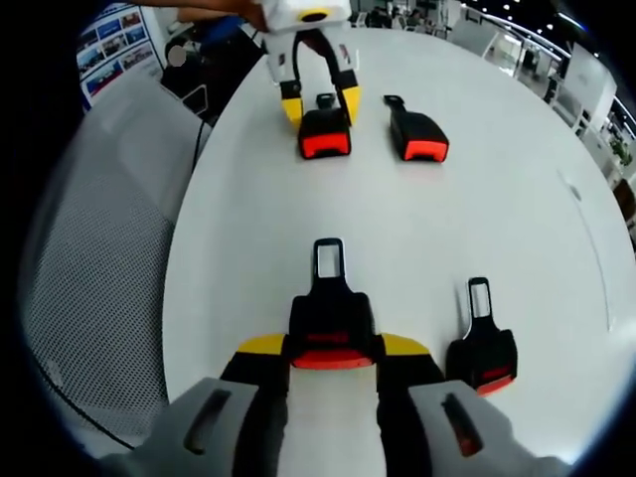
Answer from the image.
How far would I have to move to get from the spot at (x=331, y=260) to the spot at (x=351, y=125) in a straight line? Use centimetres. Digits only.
17
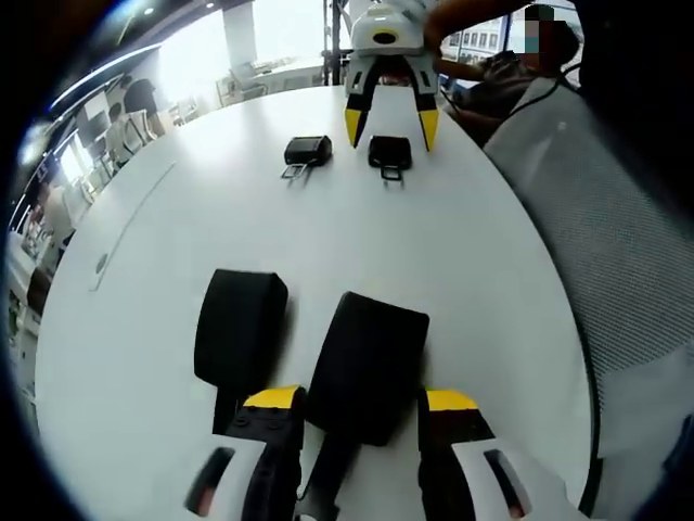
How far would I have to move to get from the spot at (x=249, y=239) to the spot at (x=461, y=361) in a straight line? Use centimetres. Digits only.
19
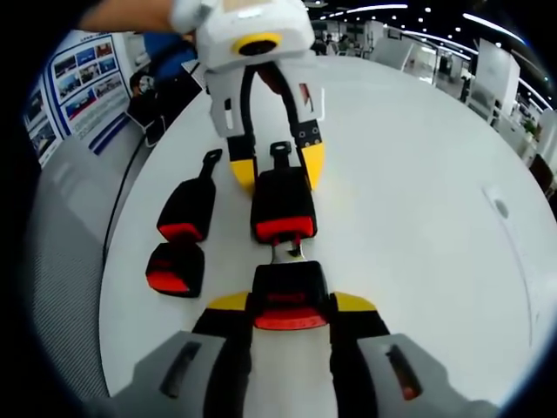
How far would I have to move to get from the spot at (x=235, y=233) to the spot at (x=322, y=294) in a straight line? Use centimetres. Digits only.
10
